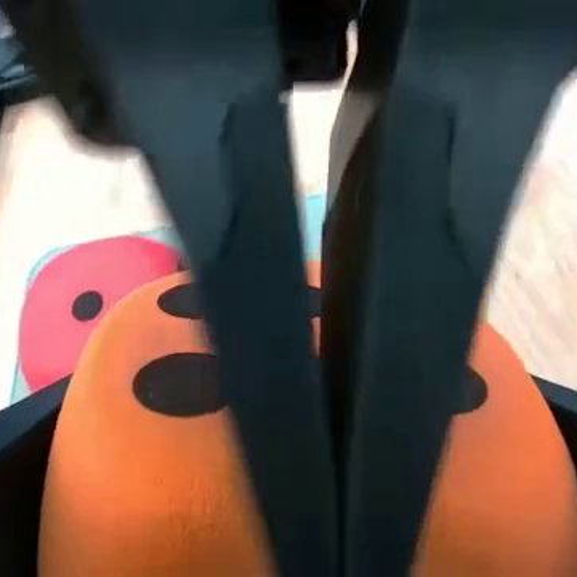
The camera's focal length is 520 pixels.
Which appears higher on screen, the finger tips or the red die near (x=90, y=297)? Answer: the red die near (x=90, y=297)
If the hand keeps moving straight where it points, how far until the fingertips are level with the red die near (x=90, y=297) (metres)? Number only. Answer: 0.137
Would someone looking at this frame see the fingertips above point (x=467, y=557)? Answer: yes
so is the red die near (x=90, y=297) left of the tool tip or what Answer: yes
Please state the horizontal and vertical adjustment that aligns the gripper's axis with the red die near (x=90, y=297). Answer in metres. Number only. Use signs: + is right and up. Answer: -0.085, -0.031
